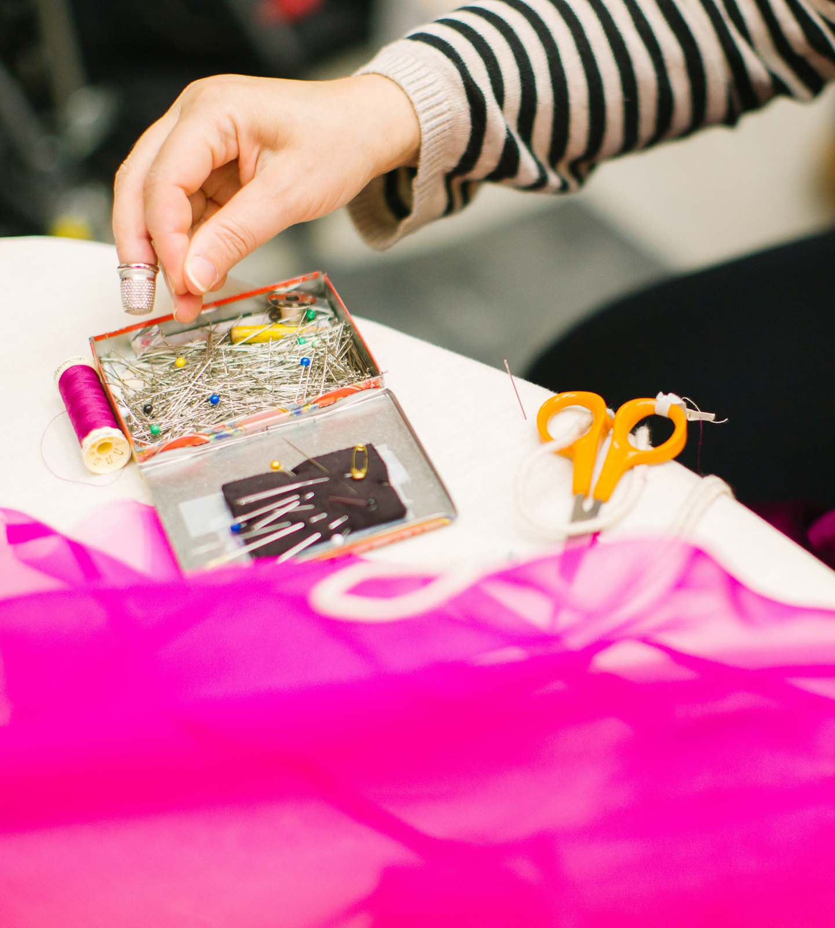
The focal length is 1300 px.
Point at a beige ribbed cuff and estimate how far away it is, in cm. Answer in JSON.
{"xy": [435, 139], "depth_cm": 63.0}
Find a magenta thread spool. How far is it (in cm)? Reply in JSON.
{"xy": [92, 416], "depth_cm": 56.2}
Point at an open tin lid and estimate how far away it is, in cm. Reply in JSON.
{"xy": [272, 441], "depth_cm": 57.1}
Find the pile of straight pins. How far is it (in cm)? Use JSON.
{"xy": [231, 377], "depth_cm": 59.7}
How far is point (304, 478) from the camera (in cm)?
54.7
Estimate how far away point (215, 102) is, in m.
0.587
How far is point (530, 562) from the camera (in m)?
0.532
